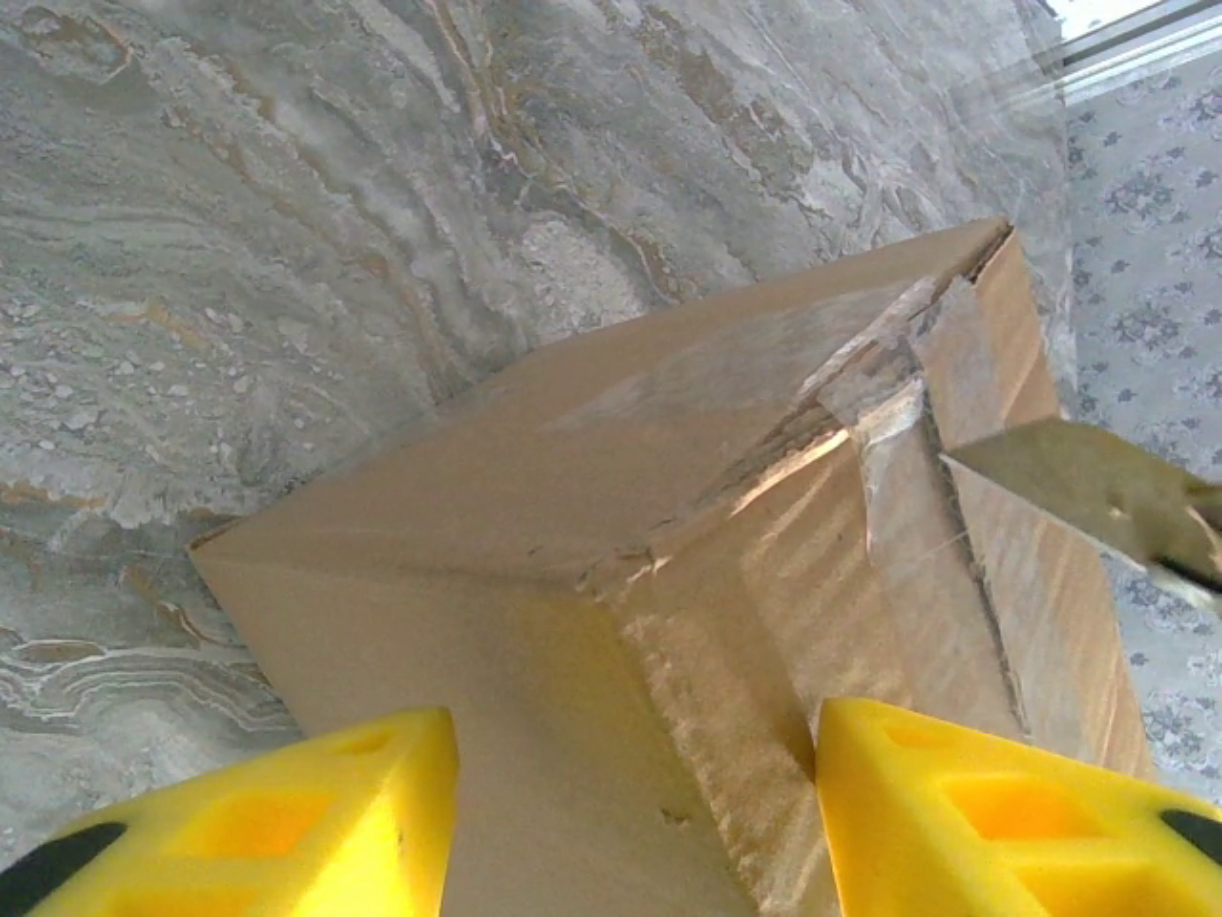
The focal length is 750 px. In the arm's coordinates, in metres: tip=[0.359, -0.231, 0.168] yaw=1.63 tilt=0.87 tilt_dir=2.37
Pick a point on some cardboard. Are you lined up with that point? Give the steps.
Cardboard: at (694, 526)
Spot straight below the gripper: (630, 741)
Gap right in the image ≈ -0.005 m (as if seen from straight overhead; perspective puts the point's pixel right of the landing spot)
Gap up in the image ≈ 0.026 m
Image right, in the arm's axes = (cos(yaw), sin(yaw)) = (cos(1.63), sin(1.63)) = (-0.059, 0.998)
Image up, in the arm's axes = (-sin(yaw), cos(yaw)) = (-0.998, -0.059)
Move = gap right · image right + gap up · image up = -0.005 · (-0.059, 0.998) + 0.026 · (-0.998, -0.059) = (-0.026, -0.007) m
Goal = tip + move = (0.359, -0.231) + (-0.026, -0.007) = (0.333, -0.238) m
Length of the move = √((-0.026)² + (-0.007)²) = 0.027 m
Lined up (within 0.02 m)? 0.027 ≥ 0.02, so no
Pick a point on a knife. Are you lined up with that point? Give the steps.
Knife: at (1148, 511)
Spot straight below the gripper: (630, 741)
Gap right in the image ≈ 0.035 m
Gap up in the image ≈ 0.028 m
Image right, in the arm's axes = (cos(yaw), sin(yaw)) = (cos(1.63), sin(1.63)) = (-0.059, 0.998)
Image up, in the arm's axes = (-sin(yaw), cos(yaw)) = (-0.998, -0.059)
Move = gap right · image right + gap up · image up = 0.035 · (-0.059, 0.998) + 0.028 · (-0.998, -0.059) = (-0.030, 0.033) m
Goal = tip + move = (0.359, -0.231) + (-0.030, 0.033) = (0.329, -0.198) m
Length of the move = √((-0.030)² + 0.033²) = 0.045 m
Lined up (within 0.02 m)? 0.045 ≥ 0.02, so no
